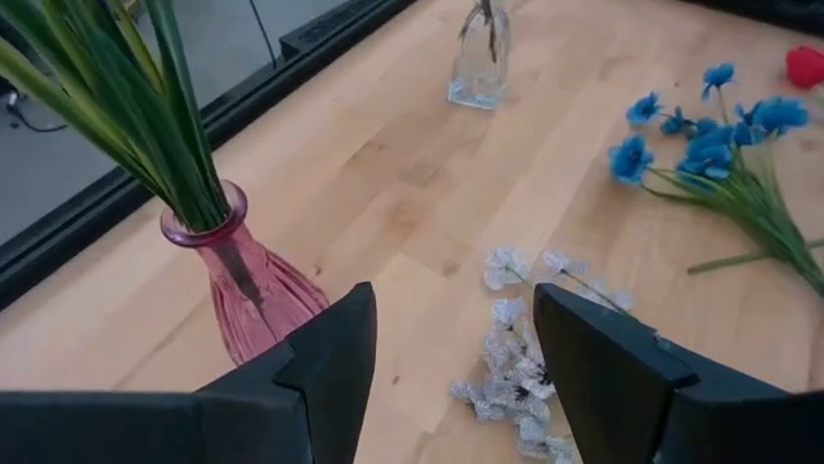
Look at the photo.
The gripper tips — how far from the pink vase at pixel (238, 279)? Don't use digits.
one hundred twenty-seven millimetres
